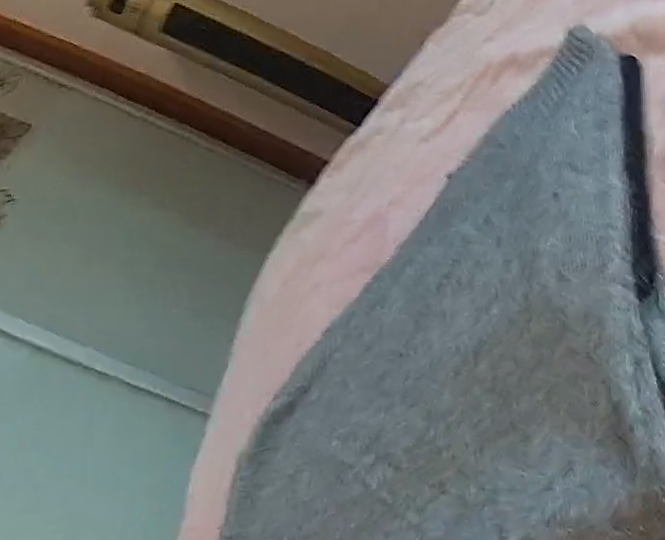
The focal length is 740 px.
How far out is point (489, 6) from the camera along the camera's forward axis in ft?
1.952

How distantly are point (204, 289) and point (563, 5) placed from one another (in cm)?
104.9

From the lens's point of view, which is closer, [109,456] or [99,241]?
[109,456]

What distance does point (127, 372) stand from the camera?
1154mm

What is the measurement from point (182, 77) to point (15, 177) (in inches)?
17.99

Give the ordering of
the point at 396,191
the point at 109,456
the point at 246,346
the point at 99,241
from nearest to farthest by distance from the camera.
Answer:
the point at 396,191
the point at 246,346
the point at 109,456
the point at 99,241

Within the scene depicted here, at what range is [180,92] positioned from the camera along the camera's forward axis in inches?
65.21

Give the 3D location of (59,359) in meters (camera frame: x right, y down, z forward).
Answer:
(-0.447, 0.126, 1.142)

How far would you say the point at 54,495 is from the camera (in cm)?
99.5

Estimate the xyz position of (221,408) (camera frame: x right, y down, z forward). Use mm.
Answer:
(-131, 156, 839)

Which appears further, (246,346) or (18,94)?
(18,94)

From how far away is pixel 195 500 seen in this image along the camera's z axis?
30.38 inches

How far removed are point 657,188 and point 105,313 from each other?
1132 mm

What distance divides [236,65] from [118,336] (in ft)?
1.785

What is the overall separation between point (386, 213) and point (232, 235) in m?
0.985

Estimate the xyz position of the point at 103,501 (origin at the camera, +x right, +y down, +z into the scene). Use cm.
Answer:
(-35.0, 32.5, 102.3)

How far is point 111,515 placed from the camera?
3.326ft

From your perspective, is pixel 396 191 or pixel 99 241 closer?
pixel 396 191

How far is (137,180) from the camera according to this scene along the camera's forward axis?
4.921ft

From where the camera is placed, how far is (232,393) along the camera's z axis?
81.5 centimetres

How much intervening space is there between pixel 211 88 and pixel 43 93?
386mm

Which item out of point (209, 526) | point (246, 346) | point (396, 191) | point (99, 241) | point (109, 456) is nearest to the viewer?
point (396, 191)

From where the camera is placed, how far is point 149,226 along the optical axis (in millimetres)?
1431
